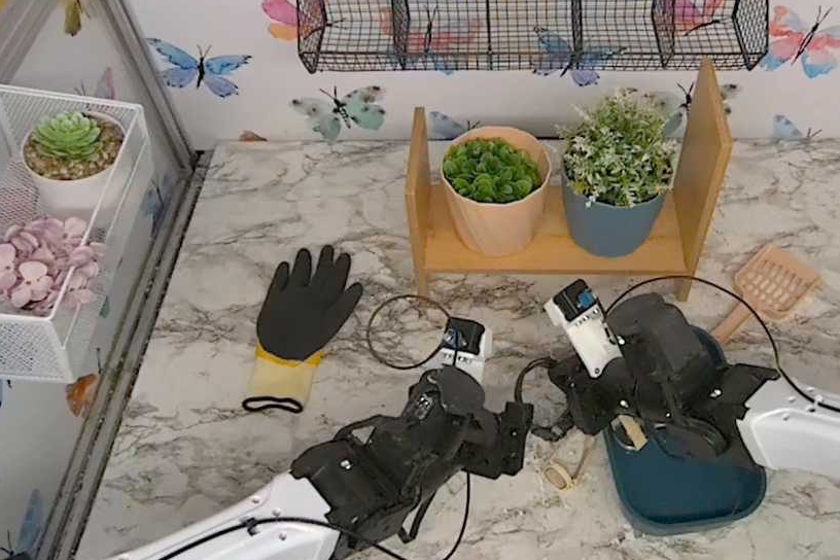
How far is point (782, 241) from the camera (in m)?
1.121
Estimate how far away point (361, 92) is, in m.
1.195
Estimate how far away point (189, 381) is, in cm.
98.6
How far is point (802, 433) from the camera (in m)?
0.579
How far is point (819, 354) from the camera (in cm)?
100.6
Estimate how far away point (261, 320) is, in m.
1.012
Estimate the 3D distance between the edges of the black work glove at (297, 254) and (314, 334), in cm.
12.6
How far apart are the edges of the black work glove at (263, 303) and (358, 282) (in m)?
0.128
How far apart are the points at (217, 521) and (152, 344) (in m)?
0.571
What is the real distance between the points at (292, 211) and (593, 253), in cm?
46.4
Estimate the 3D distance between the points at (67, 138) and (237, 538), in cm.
42.8
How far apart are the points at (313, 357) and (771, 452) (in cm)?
59.6
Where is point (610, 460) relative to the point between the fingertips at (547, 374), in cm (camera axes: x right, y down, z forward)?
6.9, 9.1, -2.3
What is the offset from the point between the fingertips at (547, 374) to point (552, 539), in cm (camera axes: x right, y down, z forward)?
0.5, 18.2, -1.2
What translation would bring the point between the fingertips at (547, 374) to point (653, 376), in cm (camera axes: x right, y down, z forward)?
8.9, -3.1, -17.6
